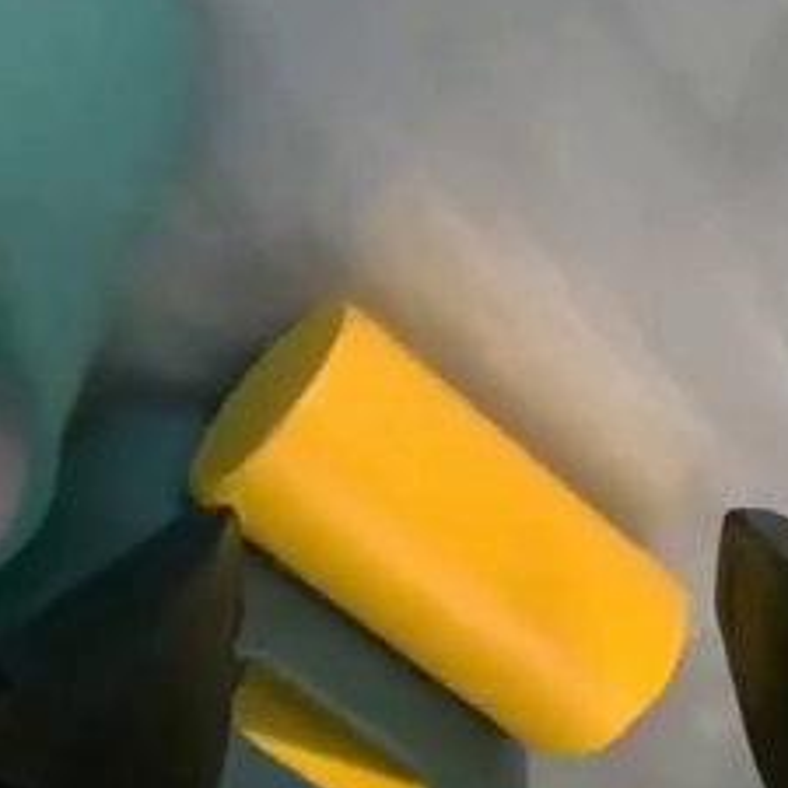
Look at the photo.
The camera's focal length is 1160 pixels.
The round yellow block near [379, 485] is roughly 2.8 cm across.
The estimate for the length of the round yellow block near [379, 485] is 6.5 cm.
